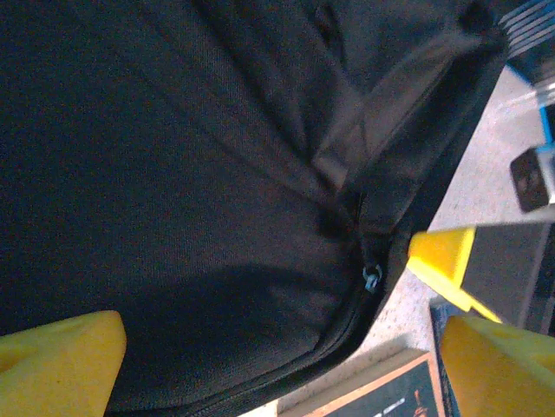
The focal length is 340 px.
Measured from the camera, is the bag at (191,191) farther than pixel (509,61)?
(A) No
(B) Yes
A
Distance of pixel (36,117) from the lens?
(A) 15.0 centimetres
(B) 25.5 centimetres
(C) 8.8 centimetres
(D) 5.2 centimetres
A
Is pixel (349,249) farther from the camera than pixel (147,51)?
(A) No
(B) Yes
B
Pixel (45,187) further away than pixel (445,43)?
(A) No
(B) Yes
A
Is pixel (43,34) less than 10 centimetres away from where the picture was taken?
(A) Yes
(B) No
B
